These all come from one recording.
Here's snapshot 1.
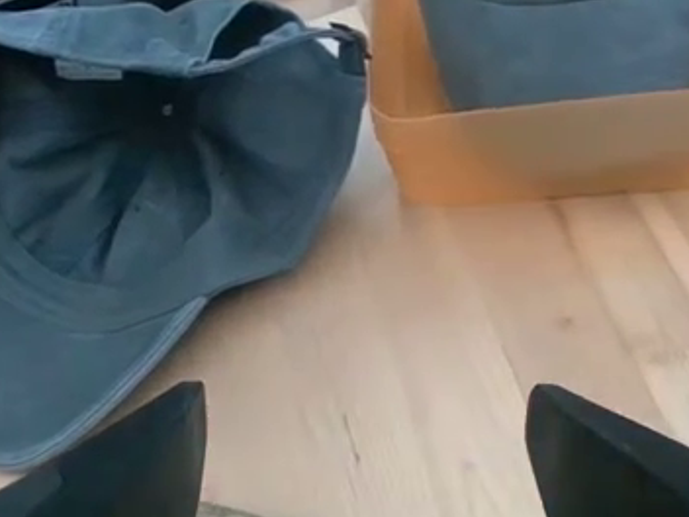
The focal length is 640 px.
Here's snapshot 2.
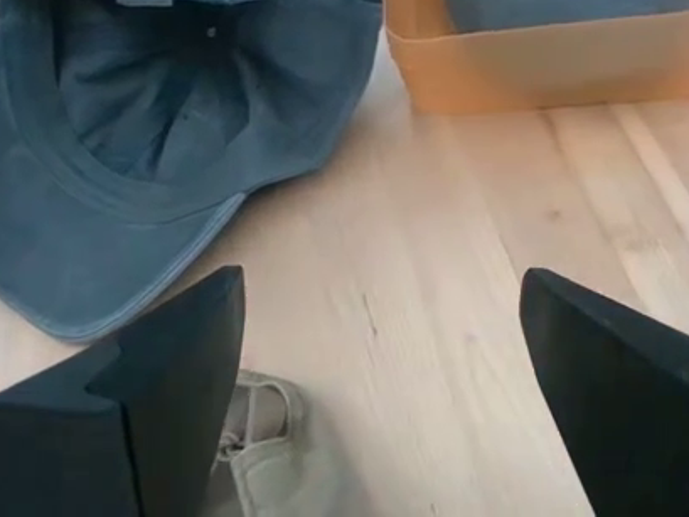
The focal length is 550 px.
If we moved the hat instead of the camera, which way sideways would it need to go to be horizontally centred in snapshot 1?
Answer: right
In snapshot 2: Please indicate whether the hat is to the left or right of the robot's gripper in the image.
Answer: left
